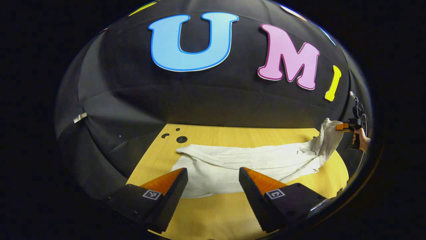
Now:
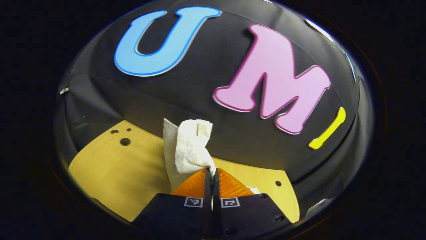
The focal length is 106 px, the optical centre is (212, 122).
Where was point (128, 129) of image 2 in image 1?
[177, 129]
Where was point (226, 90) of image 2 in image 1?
[264, 68]
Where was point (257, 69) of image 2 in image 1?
[276, 52]
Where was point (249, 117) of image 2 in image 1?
[281, 83]
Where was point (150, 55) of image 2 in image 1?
[200, 52]
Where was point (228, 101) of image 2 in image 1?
[267, 75]
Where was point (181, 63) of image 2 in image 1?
[229, 54]
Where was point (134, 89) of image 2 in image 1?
[184, 85]
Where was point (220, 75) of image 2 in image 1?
[256, 60]
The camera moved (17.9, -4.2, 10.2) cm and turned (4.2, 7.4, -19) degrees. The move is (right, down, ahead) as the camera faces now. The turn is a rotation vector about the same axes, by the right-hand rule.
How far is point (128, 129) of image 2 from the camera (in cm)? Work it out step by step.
In image 1: (177, 129)
Lens distortion: too large to triangulate
Depth by eye: about 45.6 cm
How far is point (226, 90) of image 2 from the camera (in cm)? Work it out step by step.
In image 1: (264, 68)
Lens distortion: too large to triangulate
Depth by eye: about 26.7 cm
